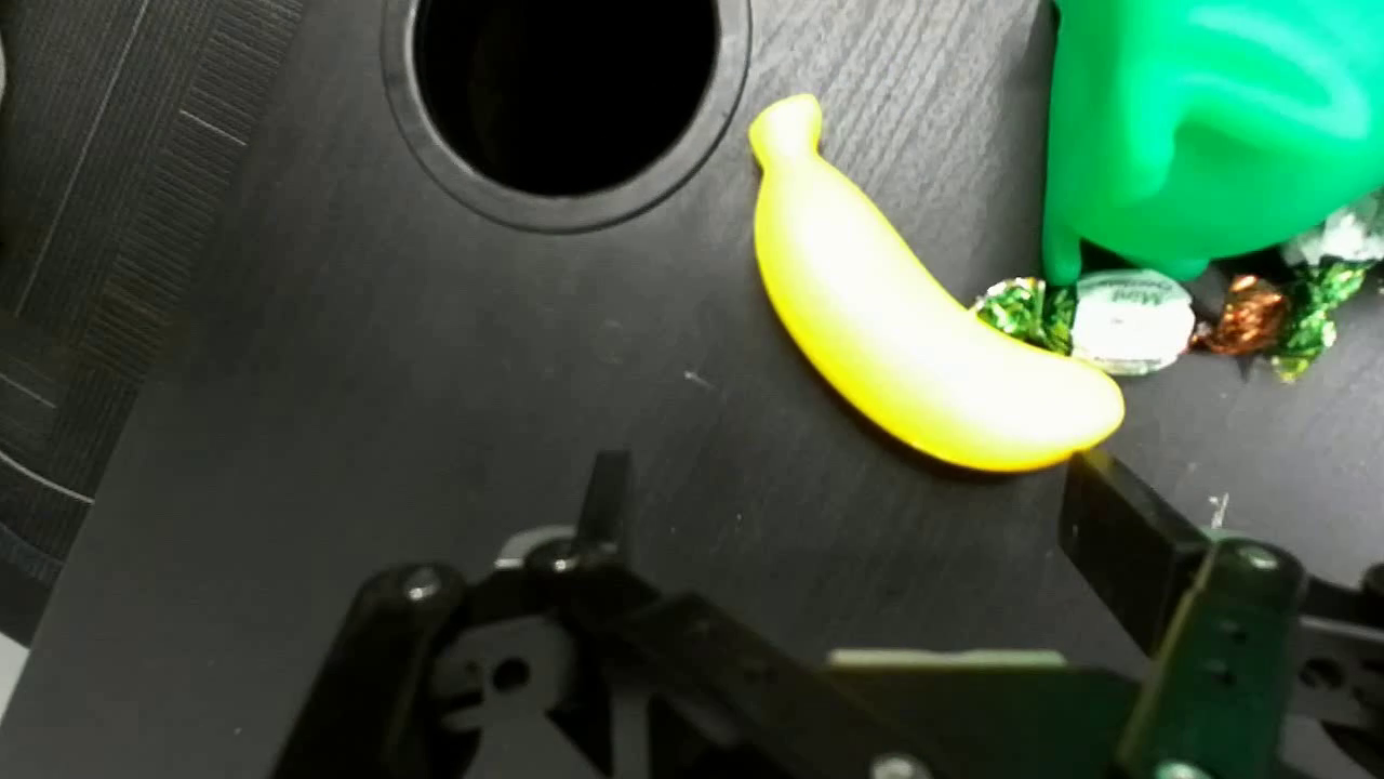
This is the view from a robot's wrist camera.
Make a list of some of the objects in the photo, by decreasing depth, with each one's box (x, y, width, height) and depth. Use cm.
yellow toy banana: [749, 95, 375, 377]; 16.5 cm
wrapped candy: [972, 269, 223, 106]; 16.1 cm
wrapped candy: [1269, 189, 115, 193]; 15.9 cm
green plastic toy: [1043, 0, 341, 285]; 12.4 cm

